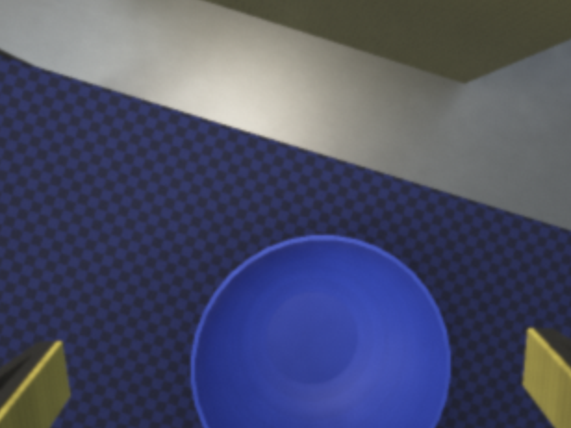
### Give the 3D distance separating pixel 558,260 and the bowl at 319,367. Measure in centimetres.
Around 23.6 centimetres.

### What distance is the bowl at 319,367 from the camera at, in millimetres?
It's about 415 millimetres away.

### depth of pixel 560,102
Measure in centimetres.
Its depth is about 122.0 centimetres.

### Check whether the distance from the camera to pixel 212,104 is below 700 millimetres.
No.

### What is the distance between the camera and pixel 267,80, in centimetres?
Approximately 116.1 centimetres.

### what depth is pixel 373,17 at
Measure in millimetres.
The camera is 936 millimetres from pixel 373,17.

